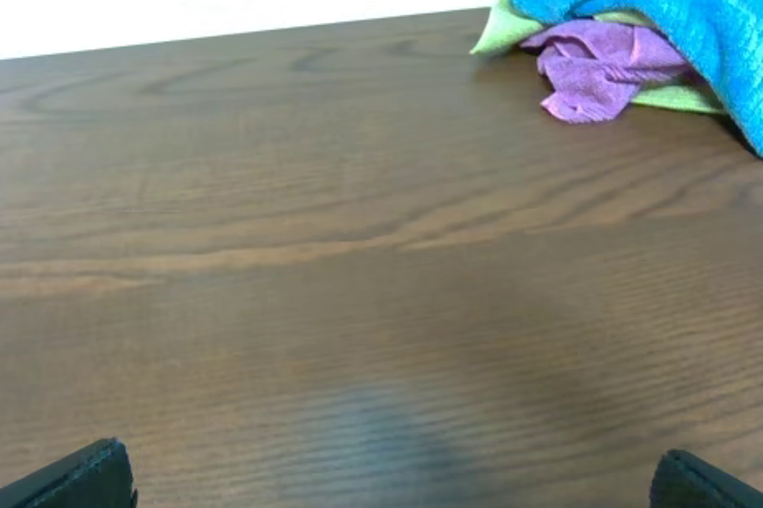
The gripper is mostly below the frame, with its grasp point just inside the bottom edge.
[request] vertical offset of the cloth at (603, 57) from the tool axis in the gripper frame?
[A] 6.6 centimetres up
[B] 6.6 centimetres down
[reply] A
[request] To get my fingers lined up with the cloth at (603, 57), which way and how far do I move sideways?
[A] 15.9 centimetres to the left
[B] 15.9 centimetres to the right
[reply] B
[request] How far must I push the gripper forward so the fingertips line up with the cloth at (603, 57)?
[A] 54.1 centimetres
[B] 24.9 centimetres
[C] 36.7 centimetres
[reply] C
